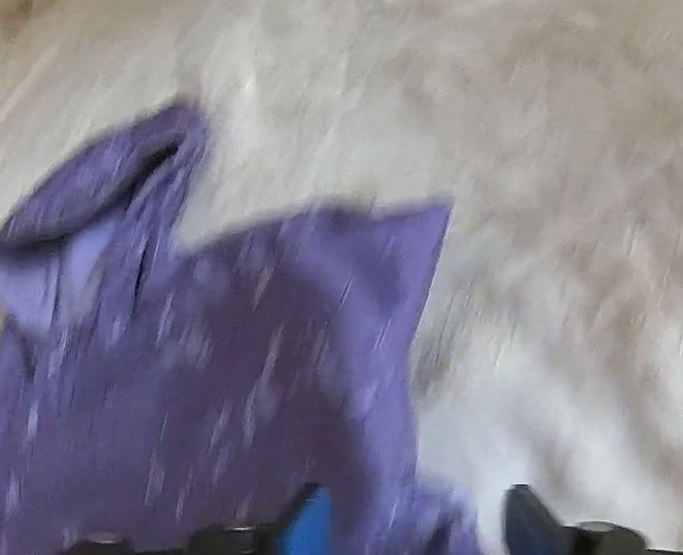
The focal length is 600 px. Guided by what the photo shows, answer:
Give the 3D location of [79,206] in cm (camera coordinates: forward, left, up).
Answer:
(45.6, 20.8, 6.1)

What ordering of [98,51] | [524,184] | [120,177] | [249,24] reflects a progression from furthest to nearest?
[98,51] → [249,24] → [120,177] → [524,184]

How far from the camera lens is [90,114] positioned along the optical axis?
733 mm

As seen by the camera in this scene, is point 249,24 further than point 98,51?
No

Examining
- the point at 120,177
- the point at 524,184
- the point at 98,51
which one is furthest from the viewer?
the point at 98,51

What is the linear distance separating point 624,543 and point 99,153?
0.513 meters

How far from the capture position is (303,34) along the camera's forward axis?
55.4 centimetres

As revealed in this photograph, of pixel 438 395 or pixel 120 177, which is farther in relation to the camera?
pixel 120 177

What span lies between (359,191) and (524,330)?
0.141 metres

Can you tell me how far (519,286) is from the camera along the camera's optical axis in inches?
10.11

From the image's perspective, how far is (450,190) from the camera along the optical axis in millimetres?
311

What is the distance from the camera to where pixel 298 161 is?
1.327ft

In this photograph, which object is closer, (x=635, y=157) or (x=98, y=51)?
(x=635, y=157)

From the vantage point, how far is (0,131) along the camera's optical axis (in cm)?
98.5

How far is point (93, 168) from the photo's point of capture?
486 mm

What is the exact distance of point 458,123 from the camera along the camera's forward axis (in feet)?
1.113

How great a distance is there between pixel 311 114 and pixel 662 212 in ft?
0.908

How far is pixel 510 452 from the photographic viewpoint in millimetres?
212

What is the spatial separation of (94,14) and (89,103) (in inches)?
20.38

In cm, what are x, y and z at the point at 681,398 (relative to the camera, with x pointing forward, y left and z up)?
(18.8, -11.8, -4.0)

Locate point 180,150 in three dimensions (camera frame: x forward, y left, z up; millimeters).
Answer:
(432, 118, 94)

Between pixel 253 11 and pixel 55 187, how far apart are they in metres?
0.322

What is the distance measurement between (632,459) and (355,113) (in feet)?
0.977
